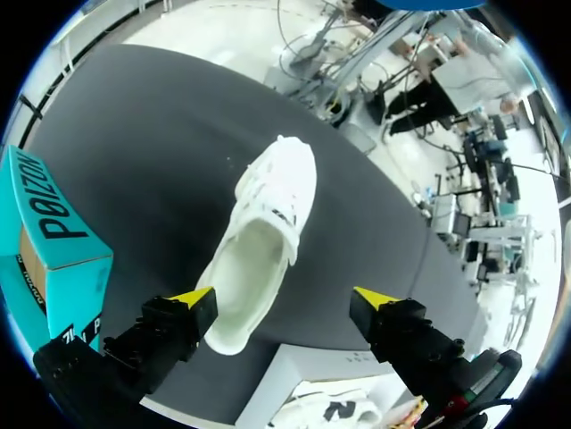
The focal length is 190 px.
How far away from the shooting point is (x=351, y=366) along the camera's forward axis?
0.250 metres

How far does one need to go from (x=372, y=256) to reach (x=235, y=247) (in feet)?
0.924

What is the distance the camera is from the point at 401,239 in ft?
1.241

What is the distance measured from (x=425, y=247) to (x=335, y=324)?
0.332m

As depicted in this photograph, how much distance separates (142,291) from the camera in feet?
0.709

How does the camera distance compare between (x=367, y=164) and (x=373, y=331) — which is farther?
(x=367, y=164)

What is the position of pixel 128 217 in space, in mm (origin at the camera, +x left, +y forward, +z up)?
(245, 217, 3)

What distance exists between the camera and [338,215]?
0.325 metres

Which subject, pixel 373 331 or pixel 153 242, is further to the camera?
pixel 153 242

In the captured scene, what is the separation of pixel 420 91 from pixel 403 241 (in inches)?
53.98

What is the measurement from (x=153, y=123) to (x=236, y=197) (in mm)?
205

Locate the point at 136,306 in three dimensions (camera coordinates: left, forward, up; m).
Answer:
(0.243, 0.209, -0.140)

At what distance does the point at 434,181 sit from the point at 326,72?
1777mm

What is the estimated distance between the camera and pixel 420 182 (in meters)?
1.577

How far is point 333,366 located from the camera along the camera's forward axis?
23.9cm

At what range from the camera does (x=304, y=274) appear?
0.981ft

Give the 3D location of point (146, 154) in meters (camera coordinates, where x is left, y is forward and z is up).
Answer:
(0.224, 0.230, 0.105)

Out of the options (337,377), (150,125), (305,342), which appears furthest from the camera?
(305,342)

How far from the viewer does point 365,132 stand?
0.918 metres

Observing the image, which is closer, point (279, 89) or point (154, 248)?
point (154, 248)

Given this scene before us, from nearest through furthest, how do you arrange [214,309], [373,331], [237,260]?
[373,331], [214,309], [237,260]

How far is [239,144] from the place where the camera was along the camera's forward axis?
27.9 cm

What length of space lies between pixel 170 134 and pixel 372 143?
3.432 ft
